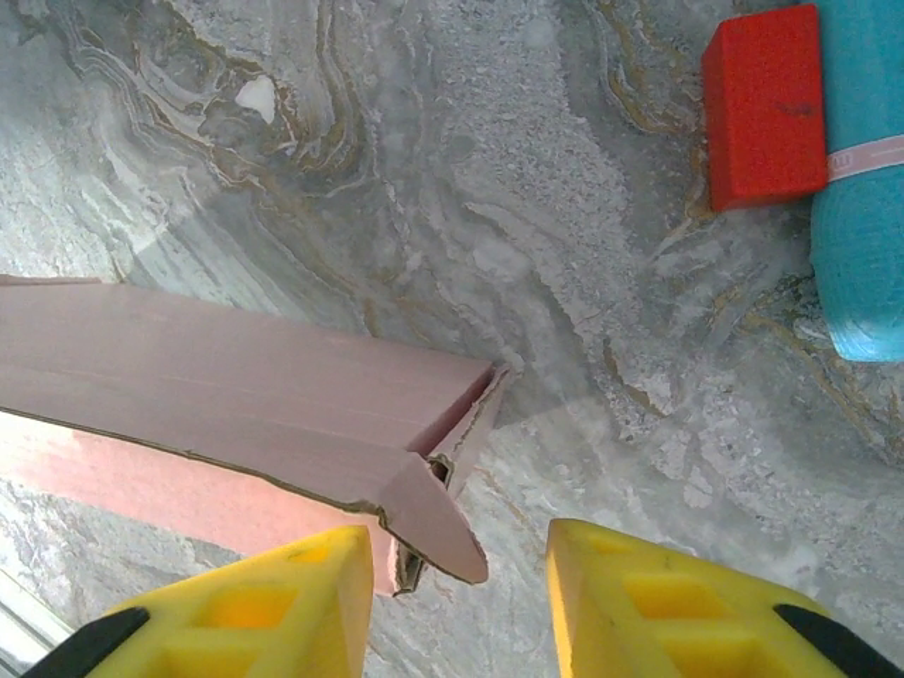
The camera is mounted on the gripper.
Question: How do I get my jaws over to the red block at column 760, row 57? Need all three directions.
Answer: Right 101 millimetres / up 79 millimetres / forward 134 millimetres

Question: Measured only along the gripper's pointing direction, how far away from the fingertips is the box at column 259, row 473?
Answer: 21 millimetres

Question: is it lined up with the box at column 259, row 473 within 30 millimetres or not
Write 1 for yes and 0 for no.
Answer: 0

Question: How far does the arm still need to advance before the fingertips are even with the teal tube at column 858, row 212?
Answer: 104 millimetres

